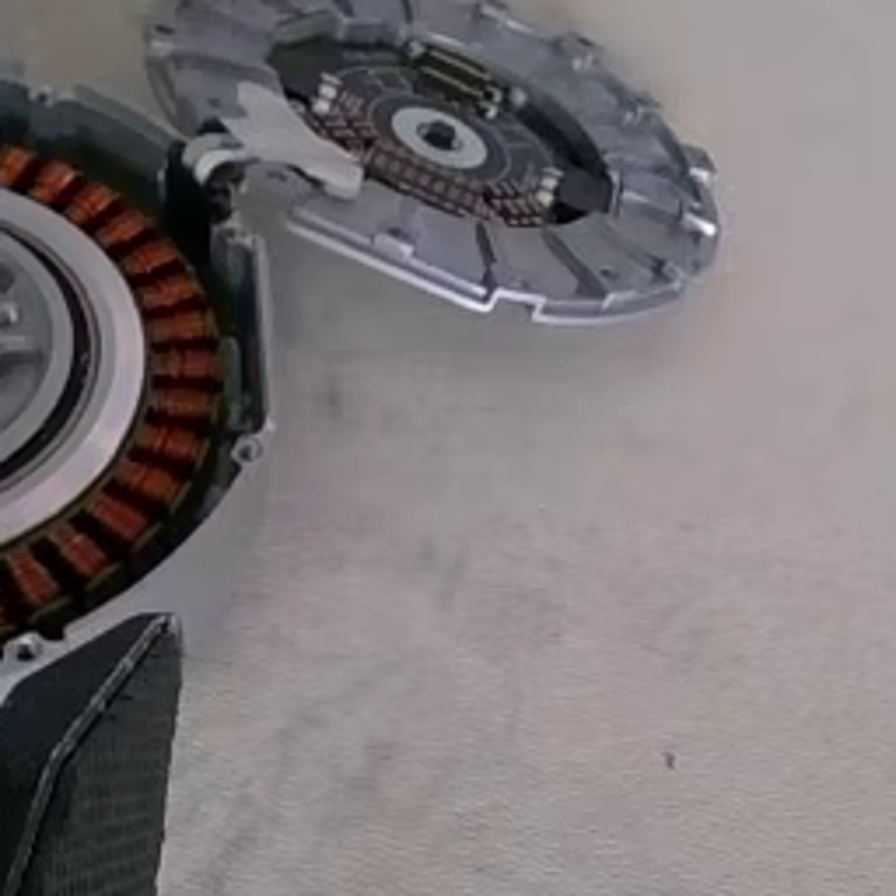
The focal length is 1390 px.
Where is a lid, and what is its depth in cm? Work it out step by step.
Pixel: (460, 145)
Edges: (160, 7), (710, 259)
Size in pixels = sqrt((710 - 160)^2 + (259 - 7)^2) = 605 px
Physical size: about 9.1 cm
Depth = focal length * physical size / size in pixels = 1390 * 9.1 / 605 = 20.9 cm
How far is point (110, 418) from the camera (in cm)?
16.4
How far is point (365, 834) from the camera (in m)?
0.17
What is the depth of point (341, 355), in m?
0.20
